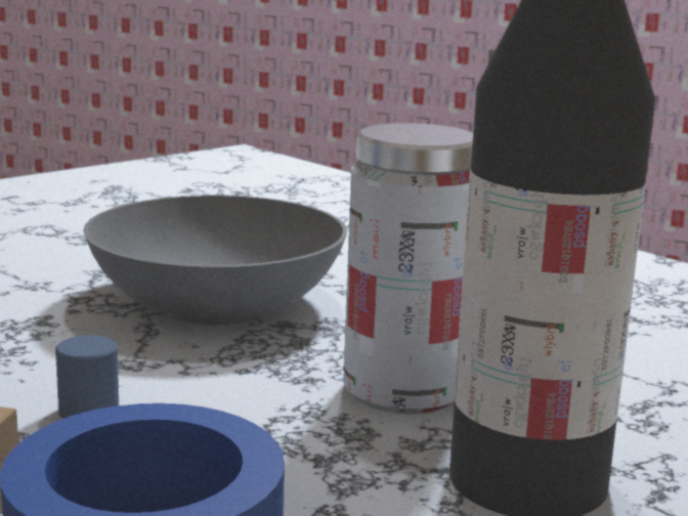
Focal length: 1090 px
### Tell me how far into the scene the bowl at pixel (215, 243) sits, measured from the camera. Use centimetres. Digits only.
79.7

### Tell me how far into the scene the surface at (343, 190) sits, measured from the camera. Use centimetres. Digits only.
106.0

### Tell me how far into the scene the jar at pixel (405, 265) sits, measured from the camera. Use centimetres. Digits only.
55.6

